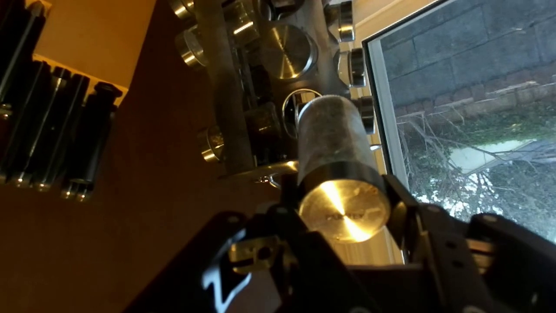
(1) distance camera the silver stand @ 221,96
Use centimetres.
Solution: 31.3 centimetres
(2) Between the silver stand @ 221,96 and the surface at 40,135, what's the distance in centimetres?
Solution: 18.1 centimetres
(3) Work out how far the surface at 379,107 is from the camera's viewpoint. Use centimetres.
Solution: 57.1 centimetres
